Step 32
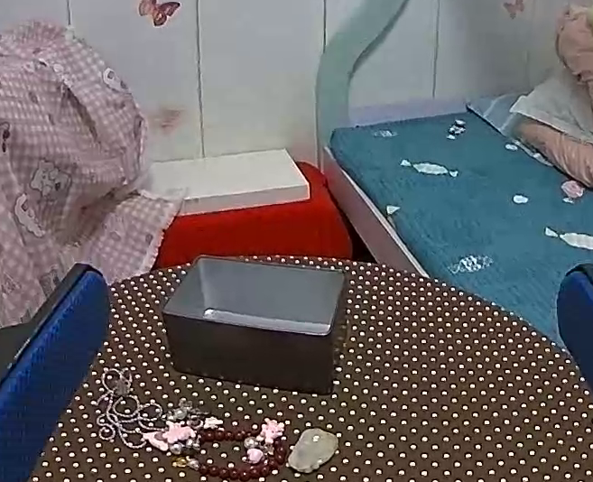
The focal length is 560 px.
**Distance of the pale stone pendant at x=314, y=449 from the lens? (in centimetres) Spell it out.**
Forty centimetres

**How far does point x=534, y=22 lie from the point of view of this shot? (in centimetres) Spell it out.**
One hundred seventy-eight centimetres

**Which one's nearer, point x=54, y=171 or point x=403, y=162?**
Point x=54, y=171

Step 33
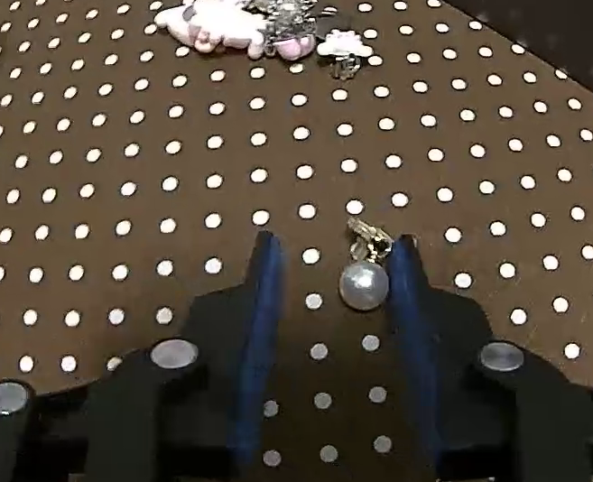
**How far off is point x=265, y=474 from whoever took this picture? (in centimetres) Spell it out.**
Twelve centimetres

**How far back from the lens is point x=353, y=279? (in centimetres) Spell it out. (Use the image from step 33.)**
Thirteen centimetres

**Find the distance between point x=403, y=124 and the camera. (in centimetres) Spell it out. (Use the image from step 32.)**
One hundred eighty-one centimetres

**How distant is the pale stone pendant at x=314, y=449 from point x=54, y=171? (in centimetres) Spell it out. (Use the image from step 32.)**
Ninety-one centimetres

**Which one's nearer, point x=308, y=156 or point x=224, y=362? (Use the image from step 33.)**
Point x=224, y=362

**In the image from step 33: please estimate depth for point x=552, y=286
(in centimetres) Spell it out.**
Thirteen centimetres

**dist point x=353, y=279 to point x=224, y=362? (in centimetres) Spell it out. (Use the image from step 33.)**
Five centimetres

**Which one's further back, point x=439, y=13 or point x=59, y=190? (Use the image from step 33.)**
Point x=439, y=13

